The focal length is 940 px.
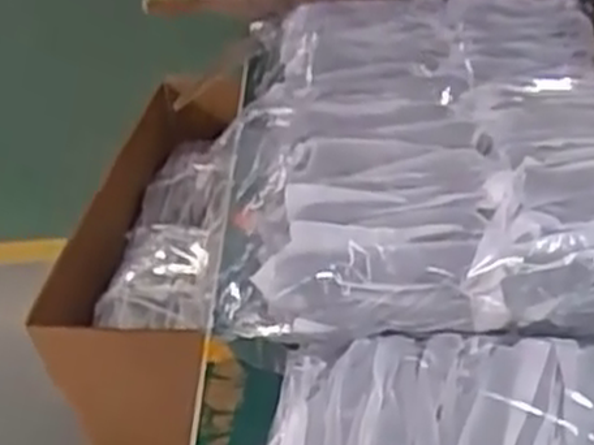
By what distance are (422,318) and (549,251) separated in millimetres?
85

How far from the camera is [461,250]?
53.3 centimetres

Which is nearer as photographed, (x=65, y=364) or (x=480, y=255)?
(x=480, y=255)

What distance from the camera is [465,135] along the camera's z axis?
59.3cm

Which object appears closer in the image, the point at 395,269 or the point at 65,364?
the point at 395,269

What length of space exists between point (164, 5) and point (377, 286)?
17.05 inches

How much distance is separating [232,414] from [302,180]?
0.157 meters

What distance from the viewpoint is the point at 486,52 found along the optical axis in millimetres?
774

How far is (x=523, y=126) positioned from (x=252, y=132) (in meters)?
0.224

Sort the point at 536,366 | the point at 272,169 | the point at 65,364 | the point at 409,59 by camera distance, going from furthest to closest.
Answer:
the point at 65,364 > the point at 409,59 > the point at 272,169 > the point at 536,366

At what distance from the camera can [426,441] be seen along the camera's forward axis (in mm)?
495

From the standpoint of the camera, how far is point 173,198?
1.500m

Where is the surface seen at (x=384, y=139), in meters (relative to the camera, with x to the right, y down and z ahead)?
(0.056, -0.052, 0.604)

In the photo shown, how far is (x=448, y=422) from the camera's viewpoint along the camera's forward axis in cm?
50.1

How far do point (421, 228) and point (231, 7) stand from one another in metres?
0.440

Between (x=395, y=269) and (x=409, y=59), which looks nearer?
(x=395, y=269)

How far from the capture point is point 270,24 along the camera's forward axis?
0.911 m

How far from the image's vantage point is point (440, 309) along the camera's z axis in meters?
0.543

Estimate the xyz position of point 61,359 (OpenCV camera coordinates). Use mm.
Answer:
(-286, 174, 1229)

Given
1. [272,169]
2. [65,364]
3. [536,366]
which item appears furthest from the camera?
[65,364]

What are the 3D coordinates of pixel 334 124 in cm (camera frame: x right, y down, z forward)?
(2.5, -6.2, 61.9)

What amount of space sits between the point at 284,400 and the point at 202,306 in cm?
73.7

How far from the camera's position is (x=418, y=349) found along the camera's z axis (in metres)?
0.559
